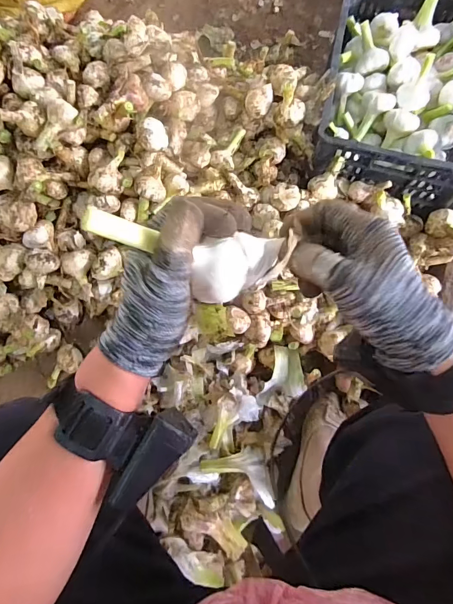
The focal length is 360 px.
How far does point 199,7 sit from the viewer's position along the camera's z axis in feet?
3.044

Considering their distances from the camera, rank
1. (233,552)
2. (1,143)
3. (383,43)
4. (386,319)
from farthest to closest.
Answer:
(383,43), (233,552), (1,143), (386,319)

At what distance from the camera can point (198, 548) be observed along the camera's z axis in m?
0.654

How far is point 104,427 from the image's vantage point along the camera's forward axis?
0.247 metres

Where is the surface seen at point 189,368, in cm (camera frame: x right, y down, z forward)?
(-7.7, 12.0, 72.1)

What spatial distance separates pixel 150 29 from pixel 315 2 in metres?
0.719

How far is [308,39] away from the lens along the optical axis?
952mm

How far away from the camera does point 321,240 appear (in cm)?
28.6

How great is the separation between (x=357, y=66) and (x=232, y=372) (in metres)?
0.680

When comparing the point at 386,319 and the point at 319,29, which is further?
the point at 319,29

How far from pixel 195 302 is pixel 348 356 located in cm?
36.2

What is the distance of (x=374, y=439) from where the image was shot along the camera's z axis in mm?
414

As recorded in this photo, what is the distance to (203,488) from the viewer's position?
2.204 ft

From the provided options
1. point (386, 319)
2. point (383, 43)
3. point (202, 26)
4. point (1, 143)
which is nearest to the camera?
point (386, 319)

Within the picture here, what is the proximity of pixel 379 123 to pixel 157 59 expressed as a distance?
0.466 meters

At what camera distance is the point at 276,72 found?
65.6cm

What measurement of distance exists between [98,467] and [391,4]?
1.004m

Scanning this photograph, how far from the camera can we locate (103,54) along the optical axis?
57.0 cm

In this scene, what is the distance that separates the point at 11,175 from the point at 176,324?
50.1 centimetres

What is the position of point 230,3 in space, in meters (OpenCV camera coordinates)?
(0.006, -0.861, 0.948)

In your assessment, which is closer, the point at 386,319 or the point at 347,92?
the point at 386,319

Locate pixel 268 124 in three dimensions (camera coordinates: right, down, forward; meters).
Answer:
(0.080, -0.362, 0.699)

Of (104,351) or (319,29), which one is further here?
(319,29)
